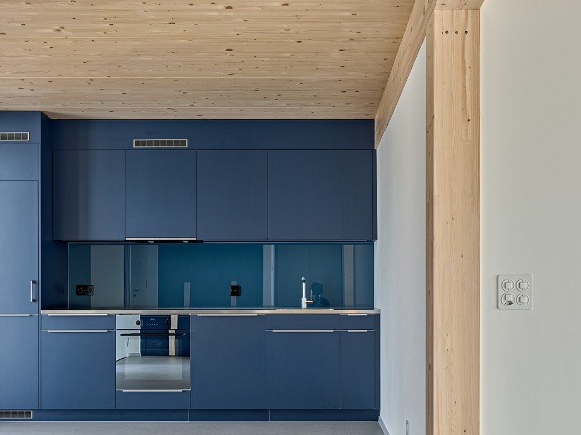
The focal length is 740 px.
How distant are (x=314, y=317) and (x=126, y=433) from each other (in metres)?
1.67

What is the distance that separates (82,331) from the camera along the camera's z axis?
6.00 m

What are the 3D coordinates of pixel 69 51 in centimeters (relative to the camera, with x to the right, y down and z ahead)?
(-130, -98, 453)

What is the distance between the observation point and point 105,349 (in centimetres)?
598

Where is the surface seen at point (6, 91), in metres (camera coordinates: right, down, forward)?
(-2.04, -0.90, 5.54)

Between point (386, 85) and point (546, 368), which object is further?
point (386, 85)

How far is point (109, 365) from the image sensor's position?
596 centimetres

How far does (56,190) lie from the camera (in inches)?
250

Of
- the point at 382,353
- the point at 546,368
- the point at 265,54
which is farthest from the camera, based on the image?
the point at 382,353

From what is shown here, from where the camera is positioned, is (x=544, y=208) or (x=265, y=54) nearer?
(x=544, y=208)

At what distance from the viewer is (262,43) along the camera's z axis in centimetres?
431

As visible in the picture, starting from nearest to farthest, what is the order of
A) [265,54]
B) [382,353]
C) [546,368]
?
[546,368] < [265,54] < [382,353]

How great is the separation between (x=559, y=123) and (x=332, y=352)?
3.31m

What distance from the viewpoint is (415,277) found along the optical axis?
12.5 ft

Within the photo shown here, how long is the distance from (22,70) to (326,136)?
2423 millimetres

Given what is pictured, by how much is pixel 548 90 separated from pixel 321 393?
352 cm

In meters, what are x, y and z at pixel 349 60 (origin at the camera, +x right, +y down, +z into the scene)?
(0.37, -0.97, 4.63)

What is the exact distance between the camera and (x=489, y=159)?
307cm

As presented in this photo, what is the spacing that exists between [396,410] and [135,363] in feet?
7.63

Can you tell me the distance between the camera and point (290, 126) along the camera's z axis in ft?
20.6

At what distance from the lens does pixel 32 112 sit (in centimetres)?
614

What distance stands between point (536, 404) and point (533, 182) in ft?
3.07

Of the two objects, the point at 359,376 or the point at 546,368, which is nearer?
the point at 546,368
